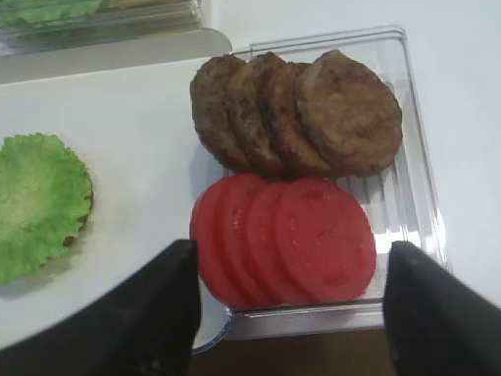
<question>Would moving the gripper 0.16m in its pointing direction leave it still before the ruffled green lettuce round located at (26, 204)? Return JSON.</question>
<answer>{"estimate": true}</answer>
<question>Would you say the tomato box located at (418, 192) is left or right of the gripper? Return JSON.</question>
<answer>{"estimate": "right"}</answer>
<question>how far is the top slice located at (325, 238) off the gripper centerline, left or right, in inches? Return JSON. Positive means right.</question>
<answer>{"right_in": 0.9}</answer>
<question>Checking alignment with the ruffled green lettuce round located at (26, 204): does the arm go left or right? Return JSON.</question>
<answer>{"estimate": "left"}</answer>
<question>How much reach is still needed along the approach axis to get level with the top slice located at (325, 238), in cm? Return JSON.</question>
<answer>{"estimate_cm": 16.5}</answer>
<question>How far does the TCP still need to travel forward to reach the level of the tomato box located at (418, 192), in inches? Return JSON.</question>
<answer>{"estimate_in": 8.3}</answer>
